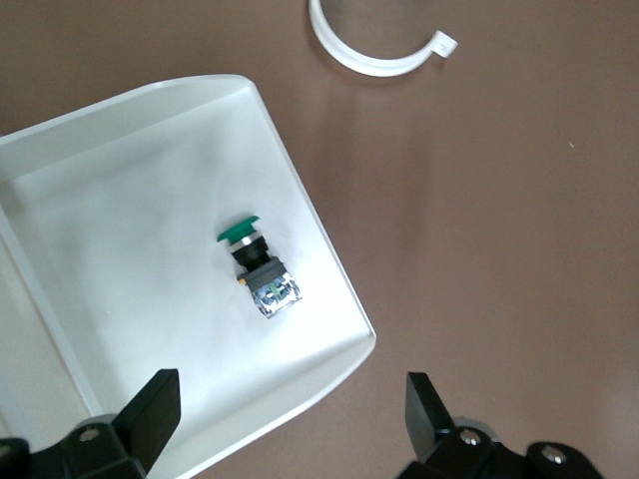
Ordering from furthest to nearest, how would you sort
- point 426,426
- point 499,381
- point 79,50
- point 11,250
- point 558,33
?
point 558,33 → point 499,381 → point 79,50 → point 11,250 → point 426,426

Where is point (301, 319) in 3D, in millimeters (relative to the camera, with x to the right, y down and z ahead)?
(-19, 70, 345)

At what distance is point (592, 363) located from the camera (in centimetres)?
47.2

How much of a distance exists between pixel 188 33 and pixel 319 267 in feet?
0.94

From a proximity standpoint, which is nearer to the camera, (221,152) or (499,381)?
(221,152)

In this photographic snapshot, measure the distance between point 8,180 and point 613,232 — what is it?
64.4 cm

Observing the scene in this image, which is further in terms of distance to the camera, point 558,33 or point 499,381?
point 558,33

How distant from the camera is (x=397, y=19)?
0.45 meters

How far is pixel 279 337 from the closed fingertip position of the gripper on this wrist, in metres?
0.18

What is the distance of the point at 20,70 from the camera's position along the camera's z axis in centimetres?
37.4

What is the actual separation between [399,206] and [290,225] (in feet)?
0.49

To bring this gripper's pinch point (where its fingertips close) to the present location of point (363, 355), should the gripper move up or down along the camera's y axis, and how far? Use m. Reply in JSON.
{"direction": "down", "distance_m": 0.038}

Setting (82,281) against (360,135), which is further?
(360,135)

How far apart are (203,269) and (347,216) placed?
17.0 centimetres

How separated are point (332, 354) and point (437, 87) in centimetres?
32.7

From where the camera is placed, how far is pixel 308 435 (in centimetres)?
40.9

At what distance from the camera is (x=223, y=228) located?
1.101 feet

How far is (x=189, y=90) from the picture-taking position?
11.89 inches

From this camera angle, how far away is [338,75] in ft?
1.41

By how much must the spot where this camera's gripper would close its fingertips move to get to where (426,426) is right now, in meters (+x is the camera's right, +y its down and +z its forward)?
(0.043, -0.002, -0.045)

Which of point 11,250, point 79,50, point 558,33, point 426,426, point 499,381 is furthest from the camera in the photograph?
point 558,33

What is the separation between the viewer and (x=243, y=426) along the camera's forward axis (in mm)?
301

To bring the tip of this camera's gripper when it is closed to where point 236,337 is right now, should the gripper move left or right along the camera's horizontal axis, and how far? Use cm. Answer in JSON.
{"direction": "left", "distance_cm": 6.3}

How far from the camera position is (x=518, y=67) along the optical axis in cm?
47.3

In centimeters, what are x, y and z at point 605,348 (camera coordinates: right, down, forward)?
(35.3, 13.4, 47.6)

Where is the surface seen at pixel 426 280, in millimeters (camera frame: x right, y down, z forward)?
(119, 45, 439)

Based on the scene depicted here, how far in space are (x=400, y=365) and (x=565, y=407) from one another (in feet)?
0.72
